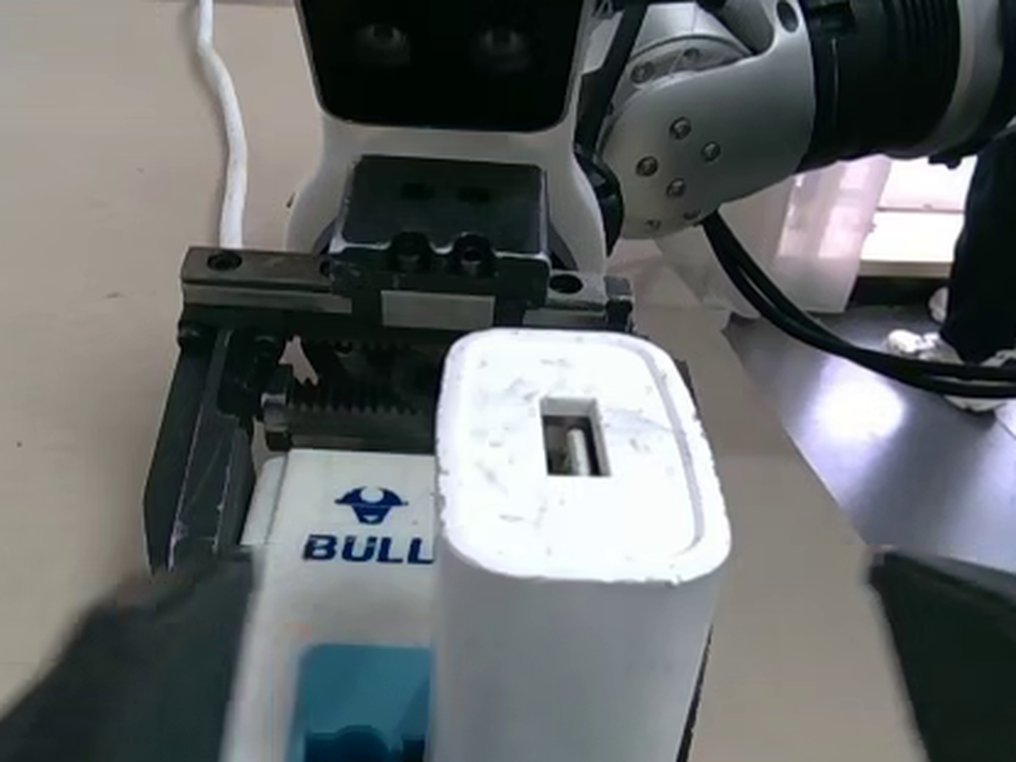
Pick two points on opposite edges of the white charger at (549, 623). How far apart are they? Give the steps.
Actual size ≈ 2.4 cm
Edges: (436, 620), (710, 629)
Size in the image = √((710 - 436)² + (629 - 620)²) = 274 px
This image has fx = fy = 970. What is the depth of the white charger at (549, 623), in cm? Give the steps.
Depth = focal length × actual size / size in the image = 970 × 2.4 / 274 = 8.5 cm
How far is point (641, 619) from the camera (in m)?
0.080
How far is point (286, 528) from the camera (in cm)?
14.7
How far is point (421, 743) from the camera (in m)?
0.117
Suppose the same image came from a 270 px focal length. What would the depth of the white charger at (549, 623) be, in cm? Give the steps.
Depth = focal length × actual size / size in the image = 270 × 2.4 / 274 = 2.4 cm
